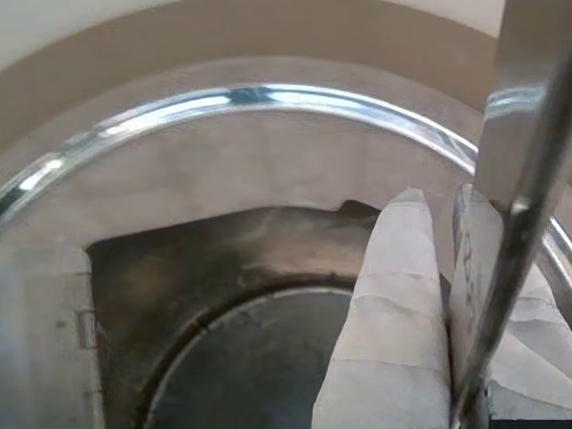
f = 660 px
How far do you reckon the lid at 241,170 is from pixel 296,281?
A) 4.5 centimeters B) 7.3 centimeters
A
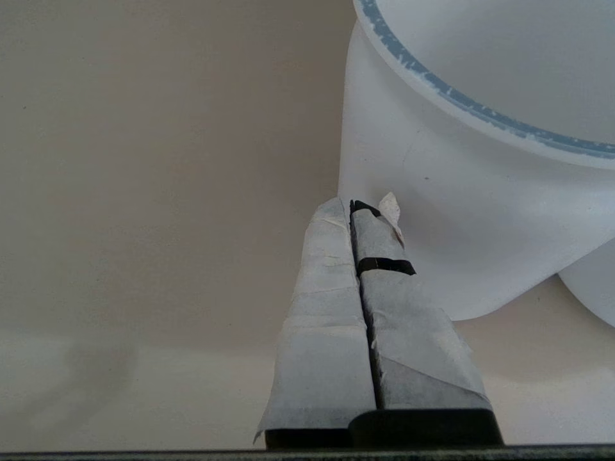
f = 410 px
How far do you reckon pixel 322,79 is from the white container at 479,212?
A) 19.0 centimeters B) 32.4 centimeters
A
